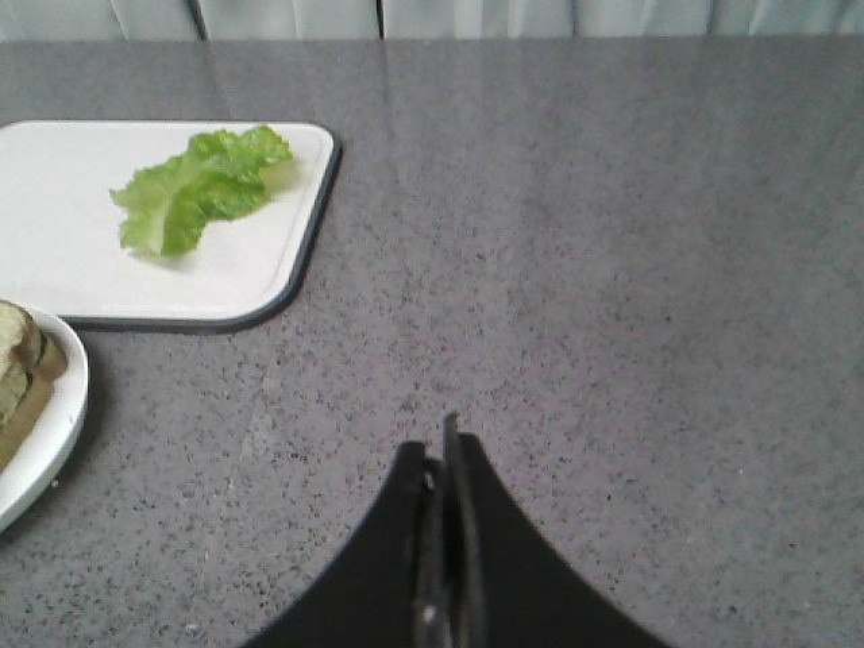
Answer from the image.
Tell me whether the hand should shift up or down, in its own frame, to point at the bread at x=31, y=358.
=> Down
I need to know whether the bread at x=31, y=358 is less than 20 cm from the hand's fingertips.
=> No
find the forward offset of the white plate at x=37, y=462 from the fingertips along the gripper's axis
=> 19.1 cm
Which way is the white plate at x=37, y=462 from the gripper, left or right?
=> Left
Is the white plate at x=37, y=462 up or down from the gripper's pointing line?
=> Down
